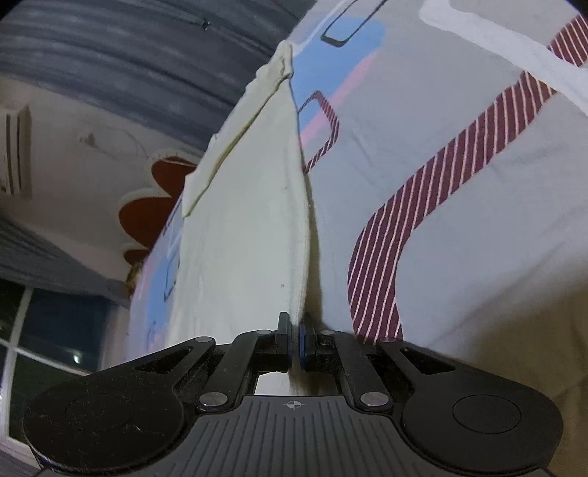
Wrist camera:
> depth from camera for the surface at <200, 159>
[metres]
1.565 metres
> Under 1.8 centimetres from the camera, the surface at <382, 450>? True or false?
False
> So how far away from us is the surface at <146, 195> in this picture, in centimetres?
169.5 centimetres
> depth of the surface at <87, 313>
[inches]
74.6 inches
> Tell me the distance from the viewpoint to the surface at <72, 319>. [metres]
1.802 metres
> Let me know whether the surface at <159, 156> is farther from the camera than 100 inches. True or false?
False
